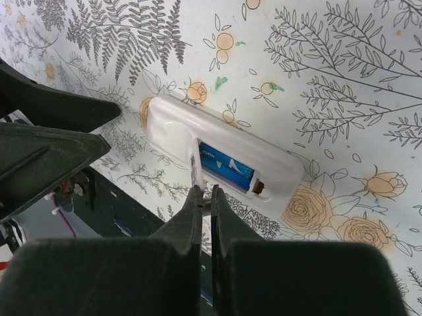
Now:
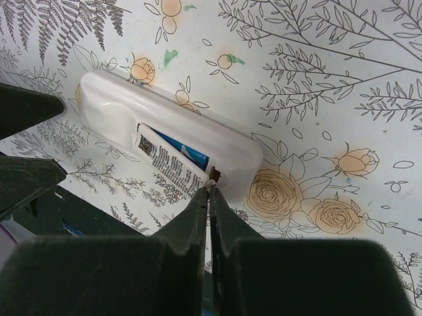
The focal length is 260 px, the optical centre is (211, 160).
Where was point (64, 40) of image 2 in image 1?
[136, 65]
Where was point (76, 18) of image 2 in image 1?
[147, 49]
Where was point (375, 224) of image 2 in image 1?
[404, 246]
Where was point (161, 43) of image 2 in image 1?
[214, 71]
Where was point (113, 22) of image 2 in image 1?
[176, 52]
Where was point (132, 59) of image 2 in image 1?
[188, 83]
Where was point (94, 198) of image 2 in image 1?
[144, 199]
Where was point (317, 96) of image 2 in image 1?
[348, 122]
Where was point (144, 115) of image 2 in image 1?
[195, 130]
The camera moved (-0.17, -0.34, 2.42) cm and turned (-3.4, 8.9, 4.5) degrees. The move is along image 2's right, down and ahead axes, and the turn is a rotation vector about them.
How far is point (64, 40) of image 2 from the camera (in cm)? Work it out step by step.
Same point in image 1: (136, 65)
Lens distortion: small
Corrected for the turn = (136, 65) rotated by (3.4, -8.9, -4.5) degrees = (79, 49)
Disparity in x = 79 - 64 = 15 px
Pixels from centre = 79 - 211 = -132 px
Depth = (focal length * move right - pixels from centre * move ahead) / disparity = (260 * (-0.17) - (-132) * 2.42) / 15 = (-44.2 - (-319.44)) / 15 = 275.24 / 15 = 18.3 cm
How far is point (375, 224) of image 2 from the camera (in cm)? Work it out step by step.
Same point in image 1: (404, 246)
Lens distortion: small
Corrected for the turn = (404, 246) rotated by (3.4, -8.9, -4.5) degrees = (350, 210)
Disparity in x = 350 - 375 = -25 px
Pixels from centre = 350 - 211 = 139 px
Depth = (focal length * move right - pixels from centre * move ahead) / disparity = (260 * (-0.17) - 139 * 2.42) / (-25) = (-44.2 - 336.38) / (-25) = -380.58 / (-25) = 15.2 cm
